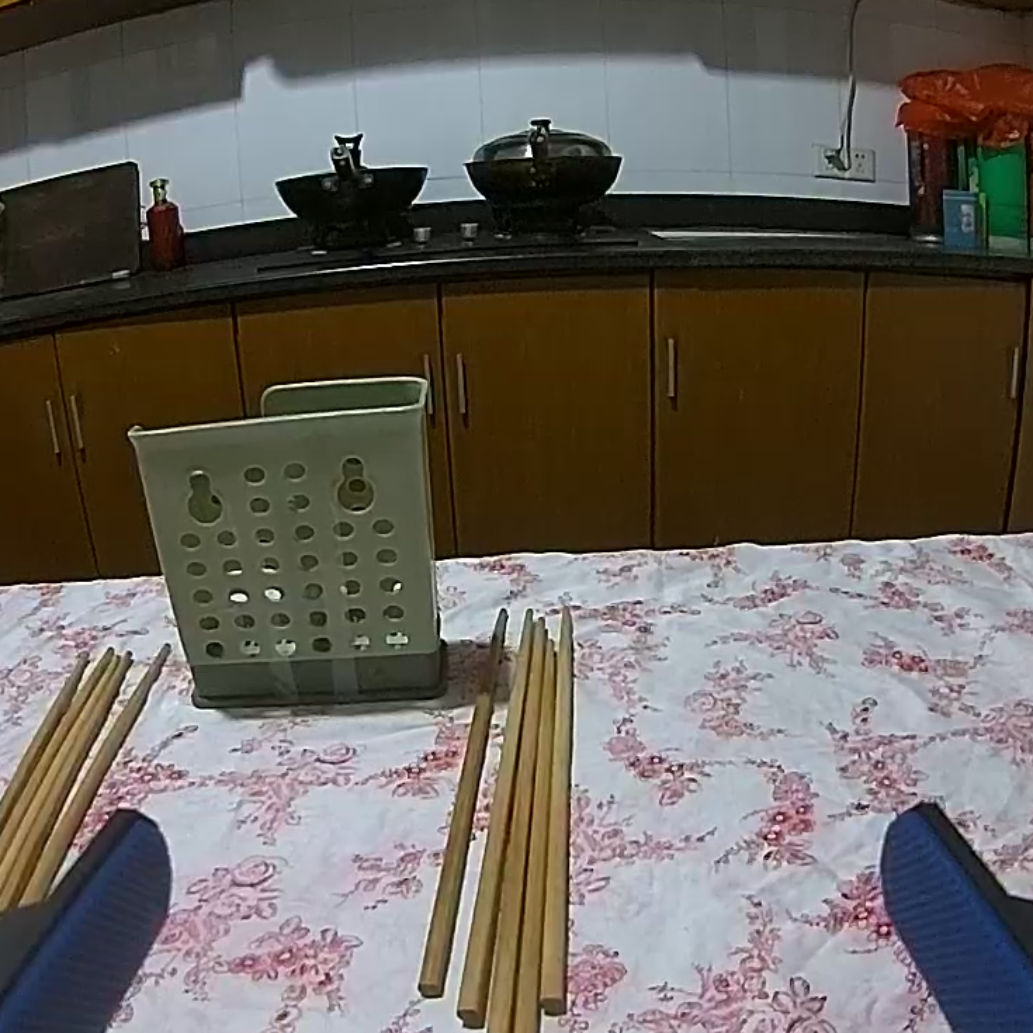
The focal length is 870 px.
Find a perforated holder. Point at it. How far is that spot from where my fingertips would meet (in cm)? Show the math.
Where the fingertips would meet: at (535, 818), depth ~ 12.9 cm
Perforated holder: at (295, 516), depth ~ 37.2 cm
Ahead = object depth - fingertip depth = 37.2 - 12.9 = 24.3 cm
Right of the fingertips ~ -10.4 cm
Down from the fingertips ~ -6.5 cm
Straight-line distance = sqrt(ahead**2 + right**2 + down**2) = sqrt(24.3**2 + (-10.4)**2 + (-6.5)**2) = 27.2 cm
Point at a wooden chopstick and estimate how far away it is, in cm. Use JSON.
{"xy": [482, 713], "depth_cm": 39.1}
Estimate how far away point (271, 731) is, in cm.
39.1
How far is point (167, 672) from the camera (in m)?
0.443
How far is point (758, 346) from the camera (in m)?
1.521
